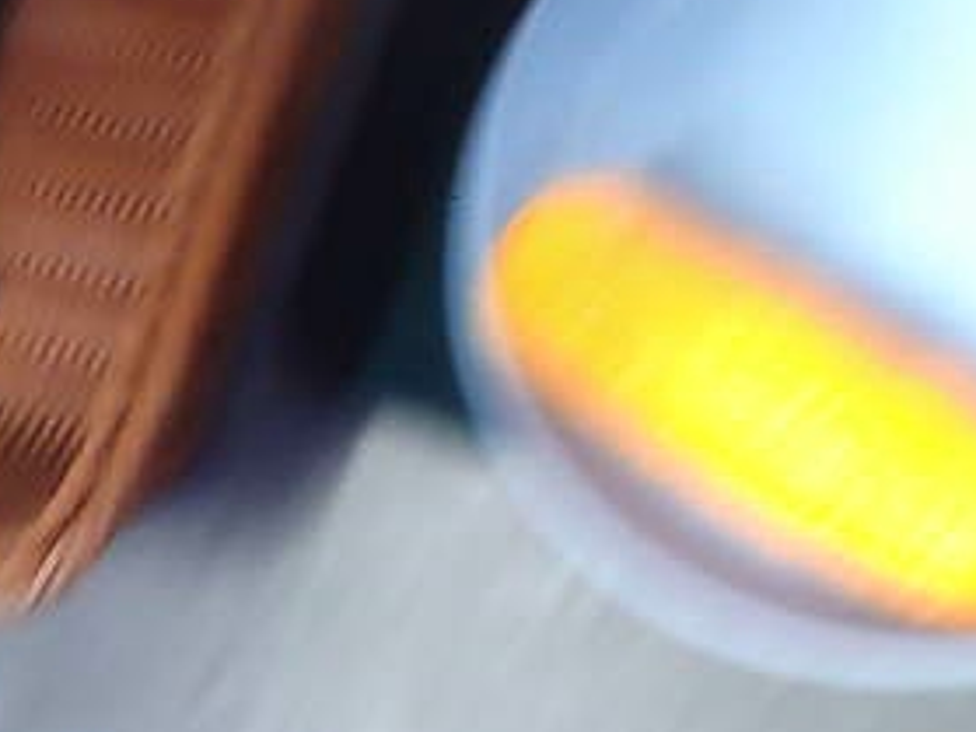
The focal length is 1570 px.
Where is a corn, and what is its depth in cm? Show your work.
Location: (760, 394)
Opposite edges: (734, 529), (868, 312)
Apparent size = √((868 − 734)² + (529 − 312)²) = 255 px
Real size ≈ 5.2 cm
Distance from the camera = focal length × real size / apparent size = 1570 × 5.2 / 255 = 32.0 cm
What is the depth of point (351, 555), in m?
0.381
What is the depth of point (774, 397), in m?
0.299
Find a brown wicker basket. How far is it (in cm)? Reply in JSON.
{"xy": [145, 82], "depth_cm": 42.5}
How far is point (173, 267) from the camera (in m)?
0.342
